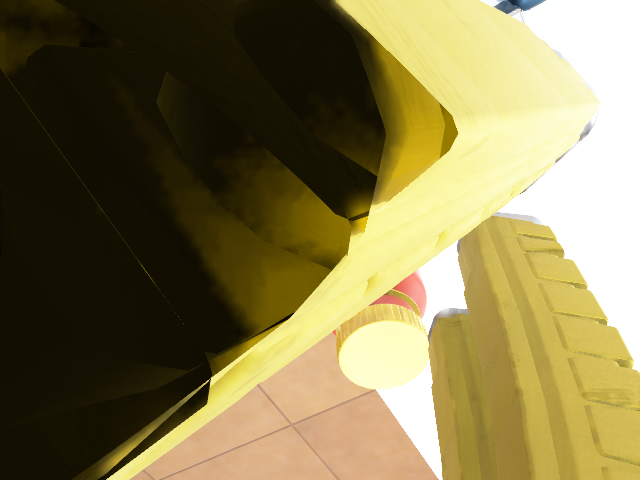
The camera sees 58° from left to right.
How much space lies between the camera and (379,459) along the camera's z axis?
5.483 ft

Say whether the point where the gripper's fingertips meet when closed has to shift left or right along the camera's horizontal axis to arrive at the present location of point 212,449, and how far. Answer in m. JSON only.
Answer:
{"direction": "left", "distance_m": 0.289}

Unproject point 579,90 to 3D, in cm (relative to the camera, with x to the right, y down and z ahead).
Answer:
(2.5, -1.4, 5.5)

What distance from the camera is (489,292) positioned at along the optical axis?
0.115 metres

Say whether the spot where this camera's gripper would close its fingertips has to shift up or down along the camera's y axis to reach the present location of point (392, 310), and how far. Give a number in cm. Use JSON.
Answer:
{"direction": "down", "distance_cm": 2.8}

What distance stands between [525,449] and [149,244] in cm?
7.5

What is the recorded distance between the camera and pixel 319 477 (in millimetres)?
1701

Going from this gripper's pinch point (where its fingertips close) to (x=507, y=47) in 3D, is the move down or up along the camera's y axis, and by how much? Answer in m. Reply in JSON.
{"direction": "up", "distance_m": 0.021}

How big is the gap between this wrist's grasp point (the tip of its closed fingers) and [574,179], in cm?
27.8

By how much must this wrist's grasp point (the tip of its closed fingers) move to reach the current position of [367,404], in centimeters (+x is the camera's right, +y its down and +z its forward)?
(13.6, 43.0, 140.6)

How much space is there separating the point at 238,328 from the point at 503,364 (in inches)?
3.46

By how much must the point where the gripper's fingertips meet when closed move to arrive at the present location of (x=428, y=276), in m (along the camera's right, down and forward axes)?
(0.083, 0.017, 0.251)

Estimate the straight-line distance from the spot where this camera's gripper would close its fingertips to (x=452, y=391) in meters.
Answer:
0.049

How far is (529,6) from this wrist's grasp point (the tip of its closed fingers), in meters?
0.190

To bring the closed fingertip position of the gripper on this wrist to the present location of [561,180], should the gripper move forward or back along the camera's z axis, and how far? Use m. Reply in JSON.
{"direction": "forward", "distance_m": 0.217}

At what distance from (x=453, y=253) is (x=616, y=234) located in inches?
4.26

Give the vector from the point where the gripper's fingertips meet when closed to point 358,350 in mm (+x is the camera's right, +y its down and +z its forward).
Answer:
(29, 49, 152)

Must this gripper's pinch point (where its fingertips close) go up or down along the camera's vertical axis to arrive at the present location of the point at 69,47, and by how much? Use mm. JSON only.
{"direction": "up", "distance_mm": 16}

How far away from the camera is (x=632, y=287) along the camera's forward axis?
0.410m

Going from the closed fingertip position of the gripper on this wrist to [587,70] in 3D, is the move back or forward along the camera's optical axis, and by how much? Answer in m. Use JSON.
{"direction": "forward", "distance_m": 0.182}
